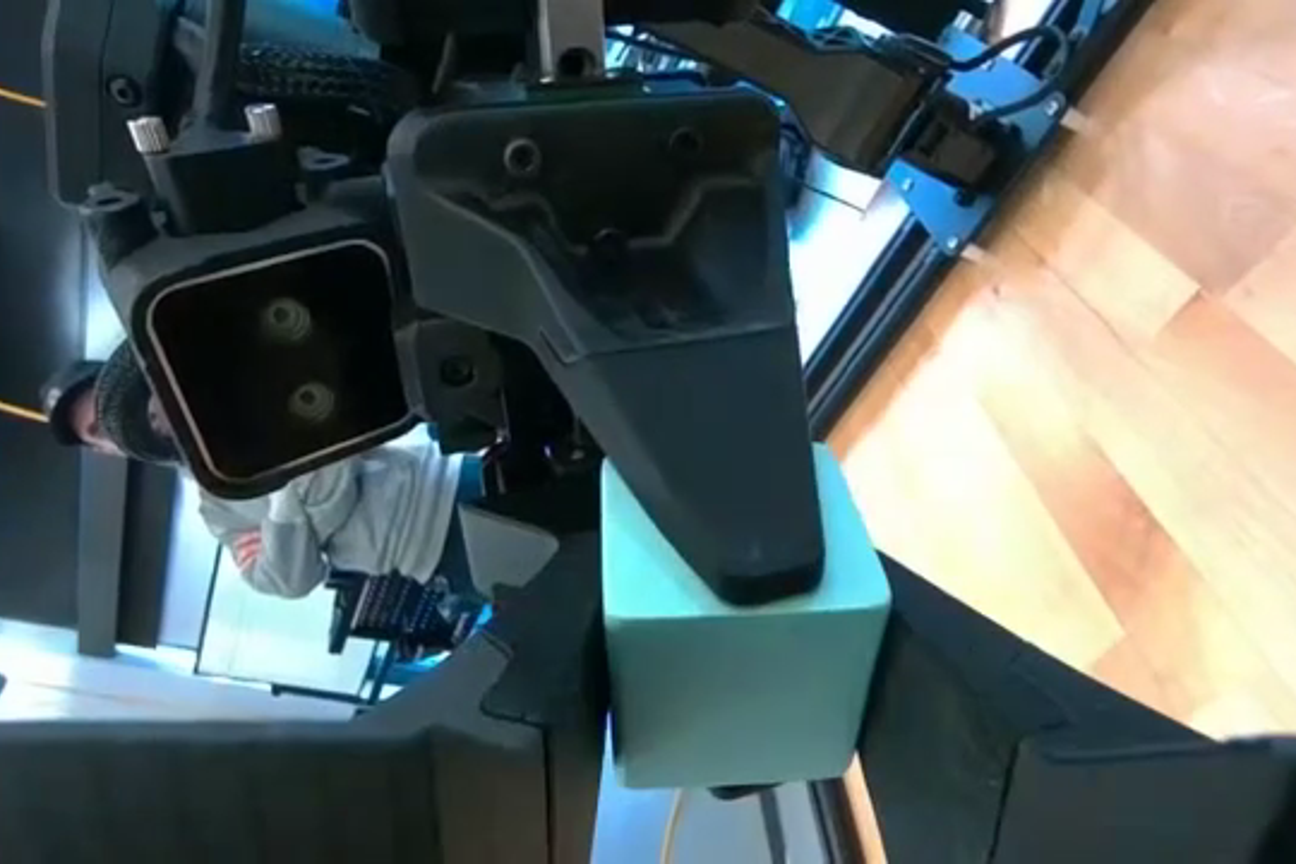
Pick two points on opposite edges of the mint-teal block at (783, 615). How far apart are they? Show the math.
True span: about 2.9 cm
Edge pixels: (607, 628), (889, 608)
Apparent span = sqrt((889 - 607)^2 + (628 - 608)^2) = 283 px
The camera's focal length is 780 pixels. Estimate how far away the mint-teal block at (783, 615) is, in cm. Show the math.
Depth = focal length * true span / apparent span = 780 * 2.9 / 283 = 8.0 cm
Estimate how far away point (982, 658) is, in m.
0.068
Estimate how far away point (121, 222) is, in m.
0.148
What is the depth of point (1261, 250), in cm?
38.5
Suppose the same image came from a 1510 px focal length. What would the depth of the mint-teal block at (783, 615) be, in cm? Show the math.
Depth = focal length * true span / apparent span = 1510 * 2.9 / 283 = 15.5 cm
